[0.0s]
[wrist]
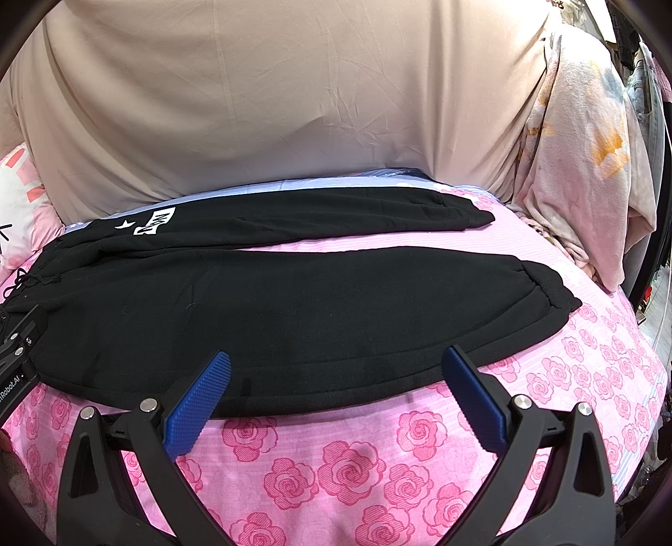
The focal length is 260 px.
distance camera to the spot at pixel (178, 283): 225mm
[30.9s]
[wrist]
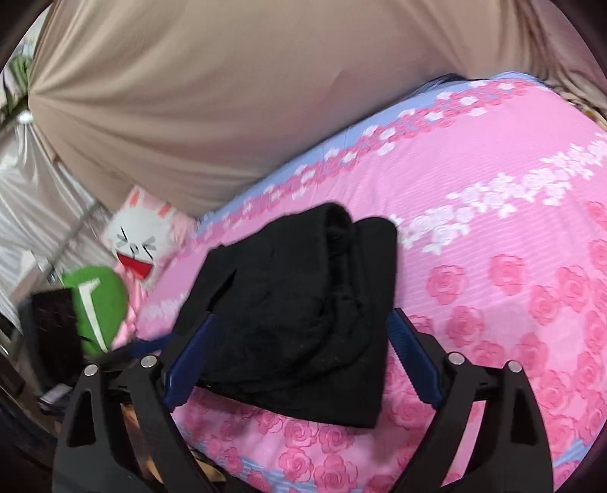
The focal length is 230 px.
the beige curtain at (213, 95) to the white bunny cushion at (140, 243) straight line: 634mm
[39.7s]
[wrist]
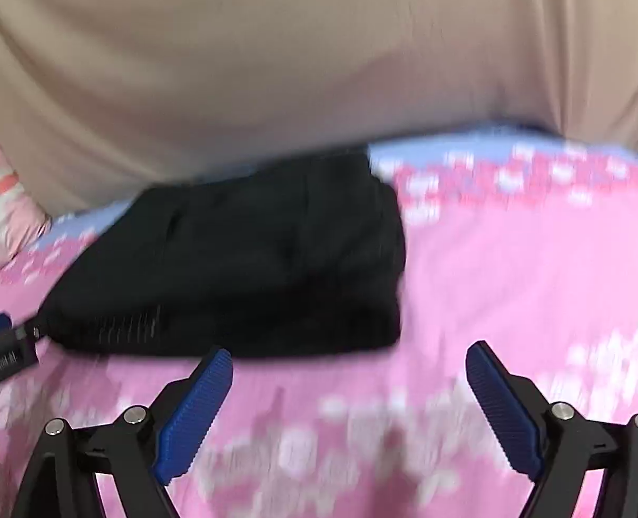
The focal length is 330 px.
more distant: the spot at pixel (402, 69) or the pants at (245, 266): the spot at pixel (402, 69)
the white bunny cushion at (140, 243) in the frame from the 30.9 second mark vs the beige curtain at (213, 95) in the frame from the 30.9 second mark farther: the white bunny cushion
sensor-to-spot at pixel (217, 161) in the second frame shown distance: 621mm
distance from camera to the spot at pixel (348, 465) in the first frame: 112mm
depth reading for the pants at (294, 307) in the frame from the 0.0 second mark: 213mm
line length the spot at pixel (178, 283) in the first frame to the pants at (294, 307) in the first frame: 124mm
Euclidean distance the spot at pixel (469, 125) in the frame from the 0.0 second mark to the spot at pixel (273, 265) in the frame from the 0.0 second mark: 495mm
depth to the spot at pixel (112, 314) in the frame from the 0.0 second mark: 174mm
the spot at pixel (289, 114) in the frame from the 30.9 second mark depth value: 491mm
